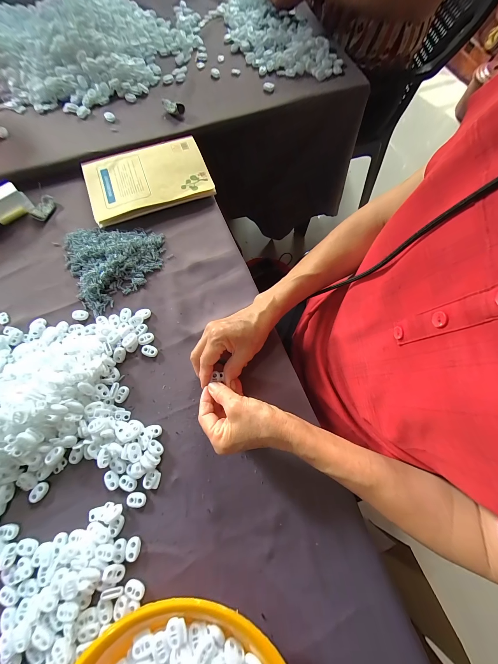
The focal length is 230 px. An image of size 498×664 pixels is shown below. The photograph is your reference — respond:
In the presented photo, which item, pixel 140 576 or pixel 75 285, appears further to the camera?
pixel 75 285

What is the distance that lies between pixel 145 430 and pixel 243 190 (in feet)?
1.919

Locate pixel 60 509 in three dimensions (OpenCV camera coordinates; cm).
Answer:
(-23.0, 21.6, 28.5)

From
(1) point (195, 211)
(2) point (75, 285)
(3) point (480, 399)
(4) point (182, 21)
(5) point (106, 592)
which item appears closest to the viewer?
(3) point (480, 399)

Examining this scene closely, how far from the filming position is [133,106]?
47.5 cm

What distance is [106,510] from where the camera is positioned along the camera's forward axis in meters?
0.282

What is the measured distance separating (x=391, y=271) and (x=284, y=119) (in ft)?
1.481

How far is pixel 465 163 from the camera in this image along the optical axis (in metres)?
0.184

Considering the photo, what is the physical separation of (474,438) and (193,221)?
44.7cm

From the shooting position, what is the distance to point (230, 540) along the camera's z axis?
0.276m

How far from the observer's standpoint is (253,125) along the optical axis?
478 millimetres

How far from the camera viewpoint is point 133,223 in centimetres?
40.4

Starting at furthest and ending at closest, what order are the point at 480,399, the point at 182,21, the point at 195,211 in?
the point at 182,21
the point at 195,211
the point at 480,399

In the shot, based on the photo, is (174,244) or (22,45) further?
(22,45)

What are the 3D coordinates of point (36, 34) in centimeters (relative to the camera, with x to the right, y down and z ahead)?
(-42.4, -59.4, 46.9)

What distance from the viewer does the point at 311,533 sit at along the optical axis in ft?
0.919

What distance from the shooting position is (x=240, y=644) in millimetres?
233

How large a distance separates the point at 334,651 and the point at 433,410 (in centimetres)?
28.9

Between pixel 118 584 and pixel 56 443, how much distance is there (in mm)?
173

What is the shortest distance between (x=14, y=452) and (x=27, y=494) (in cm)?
5.8

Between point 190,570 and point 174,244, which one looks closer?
point 190,570

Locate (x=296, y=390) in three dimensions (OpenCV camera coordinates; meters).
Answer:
(0.066, 0.082, 0.328)

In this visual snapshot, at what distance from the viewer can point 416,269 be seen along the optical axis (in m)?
0.214
